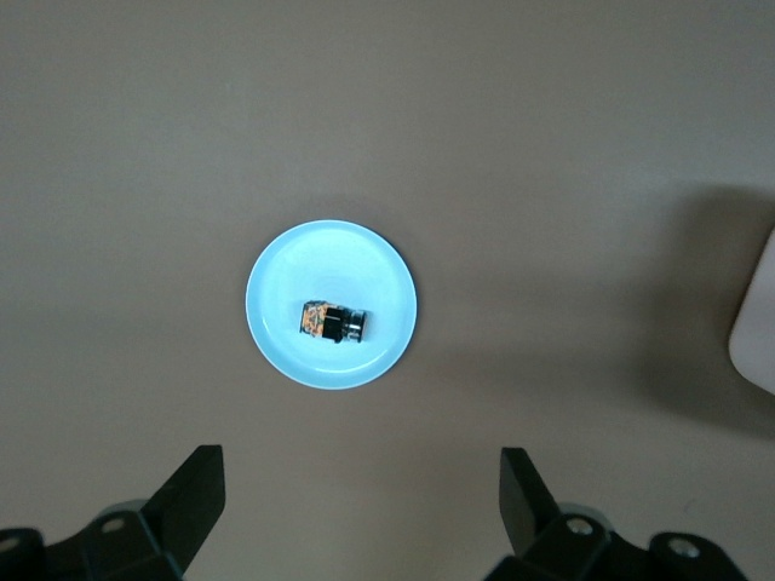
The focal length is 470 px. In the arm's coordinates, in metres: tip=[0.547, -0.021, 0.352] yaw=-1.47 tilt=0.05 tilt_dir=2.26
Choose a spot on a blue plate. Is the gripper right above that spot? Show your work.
Blue plate: at (333, 303)
Going straight down, the gripper lands at: (395, 315)
Offset right in the picture ≈ -0.068 m
Offset up in the picture ≈ 0.014 m
Picture right, in the arm's axes = (cos(yaw), sin(yaw)) = (cos(-1.47), sin(-1.47)) = (0.101, -0.995)
Picture up, in the arm's axes = (-sin(yaw), cos(yaw)) = (0.995, 0.101)
Move = offset right × picture right + offset up × picture up = -0.068 × (0.101, -0.995) + 0.014 × (0.995, 0.101) = (0.007, 0.069) m
Target = tip + move = (0.547, -0.021) + (0.007, 0.069) = (0.554, 0.048) m
Distance to move = √(0.007² + 0.069²) = 0.069 m
Lined up (within 0.02 m)? 0.069 ≥ 0.02, so no
